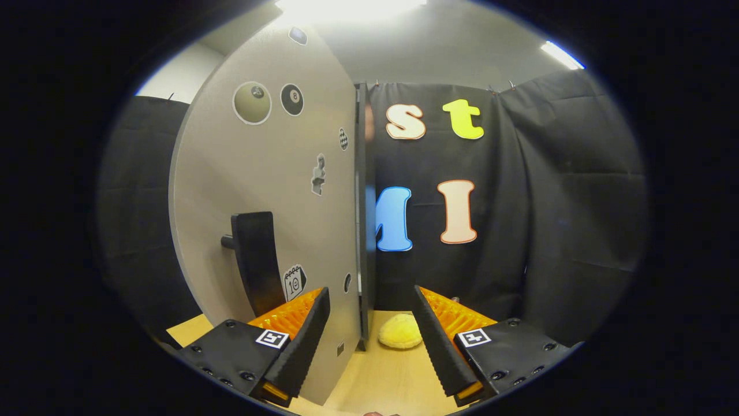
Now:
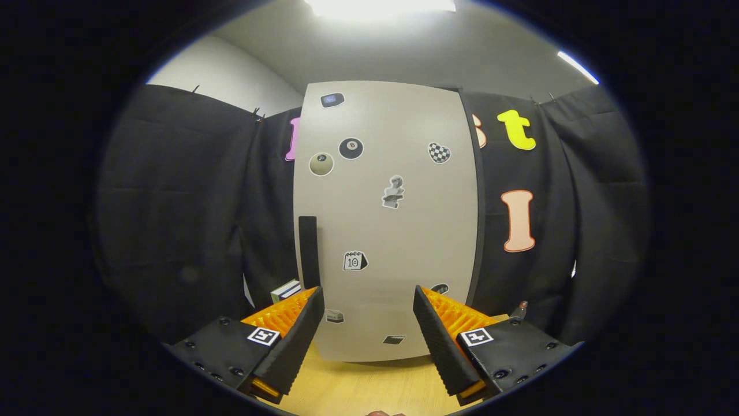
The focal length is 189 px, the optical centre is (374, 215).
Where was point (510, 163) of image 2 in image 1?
[451, 153]
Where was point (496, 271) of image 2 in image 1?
[432, 264]
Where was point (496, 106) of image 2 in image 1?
[444, 96]
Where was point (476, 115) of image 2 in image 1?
[418, 106]
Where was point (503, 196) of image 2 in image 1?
[440, 186]
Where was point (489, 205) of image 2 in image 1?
[421, 195]
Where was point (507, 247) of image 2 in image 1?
[443, 238]
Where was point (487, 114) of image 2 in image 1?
[431, 104]
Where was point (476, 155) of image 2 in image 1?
[357, 146]
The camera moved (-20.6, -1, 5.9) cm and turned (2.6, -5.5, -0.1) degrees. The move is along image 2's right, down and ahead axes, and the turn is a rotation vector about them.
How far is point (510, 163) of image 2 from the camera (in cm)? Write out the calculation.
In image 1: (451, 153)
Lens distortion: too large to triangulate
Estimated depth ≈ 65.4 cm
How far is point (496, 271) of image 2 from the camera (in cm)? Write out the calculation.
In image 1: (432, 264)
Lens distortion: too large to triangulate
Estimated depth ≈ 66.6 cm
